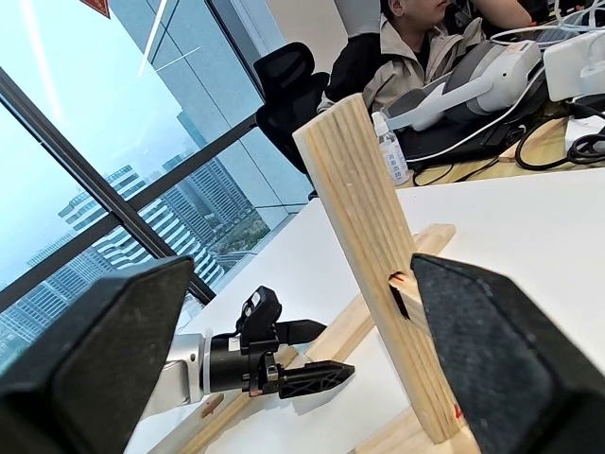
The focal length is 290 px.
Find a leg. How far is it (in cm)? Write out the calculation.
Location: (368, 255)
Endpoints: (326, 113), (452, 436)
Span in pixels = √((452 − 326)² + (436 − 113)²) = 347 px
True span ≈ 22.0 cm
Distance = focal length × true span / span in pixels = 290 × 22.0 / 347 = 18.4 cm
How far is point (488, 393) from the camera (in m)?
0.06
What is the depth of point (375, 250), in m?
0.17
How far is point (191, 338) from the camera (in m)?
0.27
